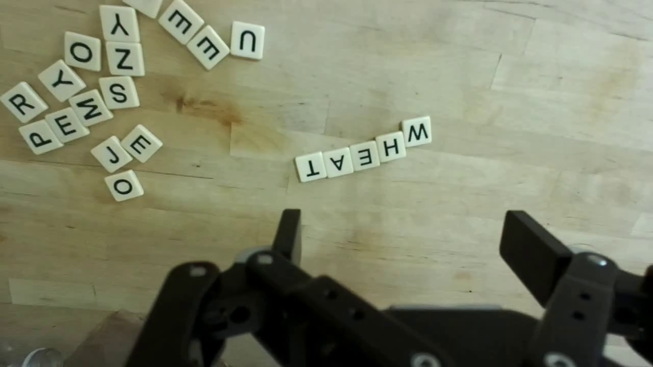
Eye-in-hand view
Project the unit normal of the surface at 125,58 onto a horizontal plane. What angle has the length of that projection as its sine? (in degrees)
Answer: 1
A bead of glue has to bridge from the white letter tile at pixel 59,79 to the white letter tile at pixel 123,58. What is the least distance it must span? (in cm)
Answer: 2
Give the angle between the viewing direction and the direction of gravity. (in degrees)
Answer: 23
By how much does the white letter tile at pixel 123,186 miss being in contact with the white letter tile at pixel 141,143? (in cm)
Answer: 1
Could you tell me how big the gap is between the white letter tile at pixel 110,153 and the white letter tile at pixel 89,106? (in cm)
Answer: 1
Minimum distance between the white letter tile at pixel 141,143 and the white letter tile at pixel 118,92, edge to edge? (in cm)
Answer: 1
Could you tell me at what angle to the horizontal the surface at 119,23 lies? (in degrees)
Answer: 3
